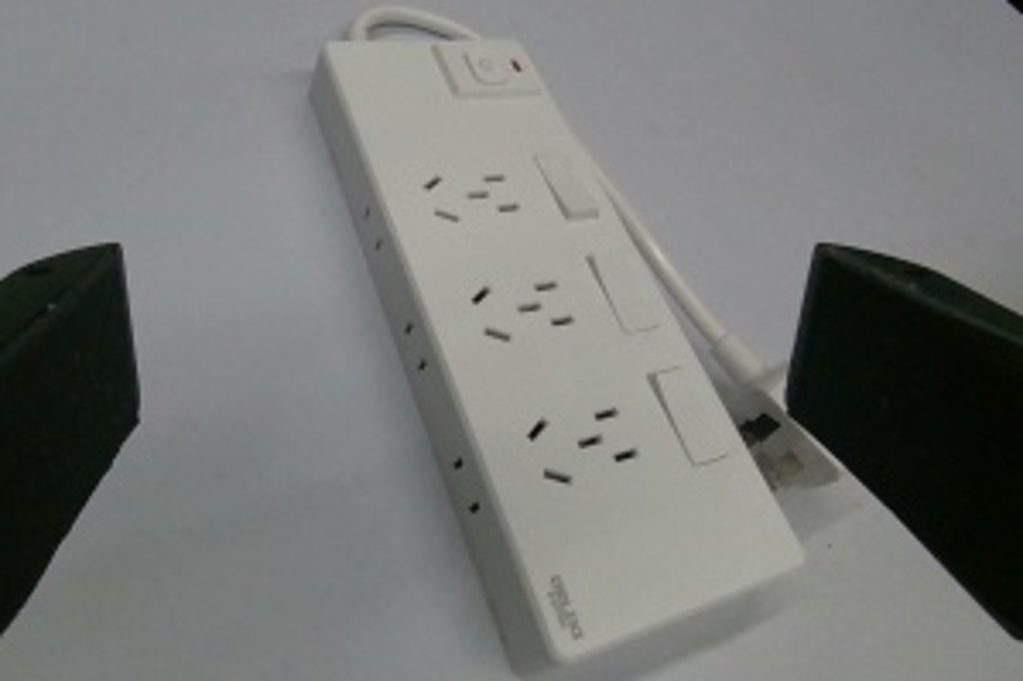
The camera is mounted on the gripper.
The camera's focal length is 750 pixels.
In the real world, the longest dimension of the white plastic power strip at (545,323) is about 21.0 centimeters.
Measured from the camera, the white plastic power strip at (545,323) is 22.6 centimeters away.
